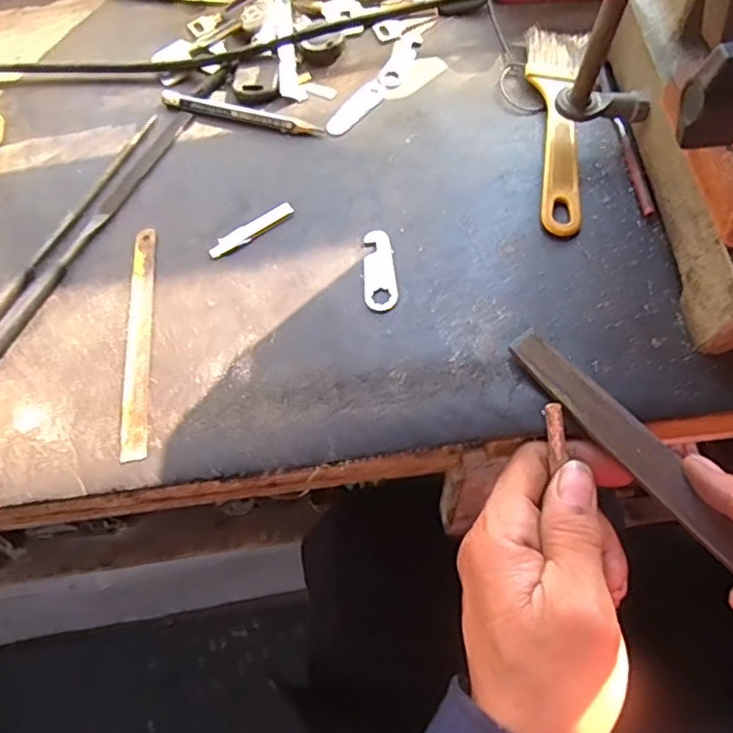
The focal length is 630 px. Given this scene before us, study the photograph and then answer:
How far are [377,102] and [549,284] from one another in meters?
0.153

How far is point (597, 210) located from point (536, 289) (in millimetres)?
61

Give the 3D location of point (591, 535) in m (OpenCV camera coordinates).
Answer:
(0.090, 0.067, 0.248)

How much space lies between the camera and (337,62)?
1.248 feet

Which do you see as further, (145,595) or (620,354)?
(145,595)

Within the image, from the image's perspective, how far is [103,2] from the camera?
420mm

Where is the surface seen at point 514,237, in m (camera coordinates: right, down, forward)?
(0.075, -0.065, 0.314)

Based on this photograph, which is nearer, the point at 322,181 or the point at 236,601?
the point at 322,181

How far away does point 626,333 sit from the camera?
11.38 inches

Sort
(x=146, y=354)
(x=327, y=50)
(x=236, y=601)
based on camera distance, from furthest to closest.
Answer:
(x=236, y=601), (x=327, y=50), (x=146, y=354)

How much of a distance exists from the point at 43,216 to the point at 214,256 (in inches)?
4.01

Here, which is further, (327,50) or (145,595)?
(145,595)

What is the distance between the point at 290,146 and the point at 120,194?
9.7 centimetres

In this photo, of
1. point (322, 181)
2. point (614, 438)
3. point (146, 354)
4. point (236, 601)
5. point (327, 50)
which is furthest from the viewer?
point (236, 601)

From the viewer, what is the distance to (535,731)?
0.225 meters

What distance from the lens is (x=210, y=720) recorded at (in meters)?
0.898

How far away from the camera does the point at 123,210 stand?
0.343m

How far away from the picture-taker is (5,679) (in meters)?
0.923

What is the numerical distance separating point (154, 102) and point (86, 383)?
183 mm

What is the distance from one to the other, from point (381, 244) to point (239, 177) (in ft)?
0.310

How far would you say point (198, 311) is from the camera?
314mm

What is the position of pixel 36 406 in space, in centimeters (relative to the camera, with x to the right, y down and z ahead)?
(-15.3, 1.8, 29.6)

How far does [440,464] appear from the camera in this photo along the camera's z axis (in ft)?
0.970
